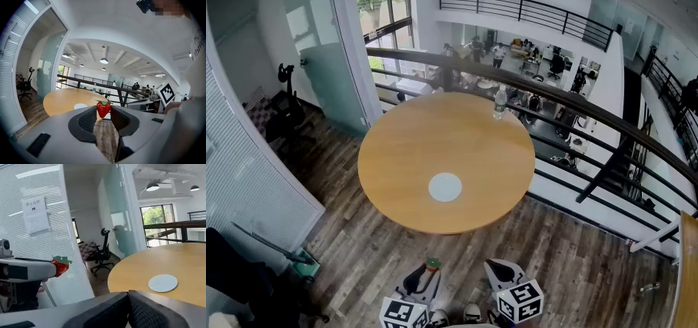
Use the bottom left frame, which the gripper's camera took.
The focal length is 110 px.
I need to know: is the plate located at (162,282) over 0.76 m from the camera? no
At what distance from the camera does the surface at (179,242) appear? 1.11 m
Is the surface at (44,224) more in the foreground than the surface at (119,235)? yes
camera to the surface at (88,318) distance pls 0.06 m
